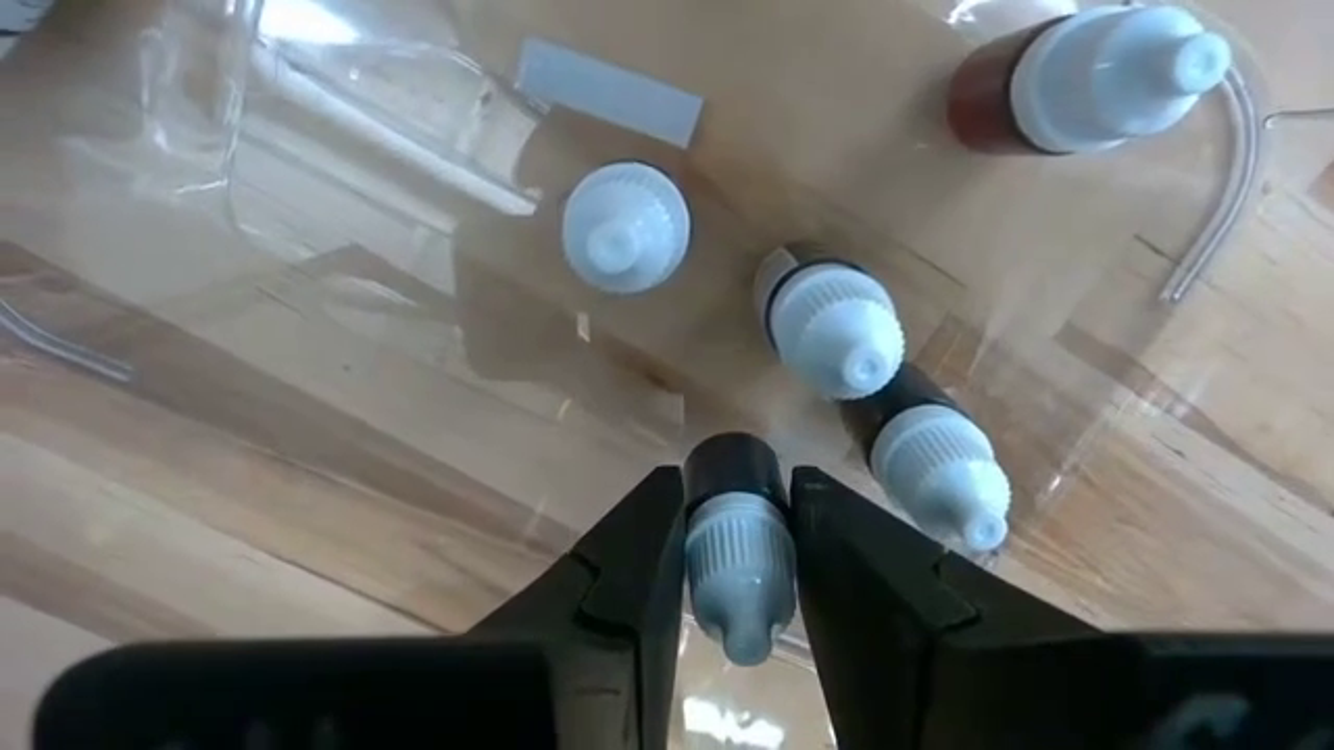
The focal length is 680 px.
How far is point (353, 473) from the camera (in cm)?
14.8
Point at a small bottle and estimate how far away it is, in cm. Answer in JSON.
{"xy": [822, 303], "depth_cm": 8.9}
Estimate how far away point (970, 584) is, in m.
0.066
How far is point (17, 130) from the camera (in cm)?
12.7
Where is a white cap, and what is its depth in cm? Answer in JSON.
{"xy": [628, 215], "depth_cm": 8.6}
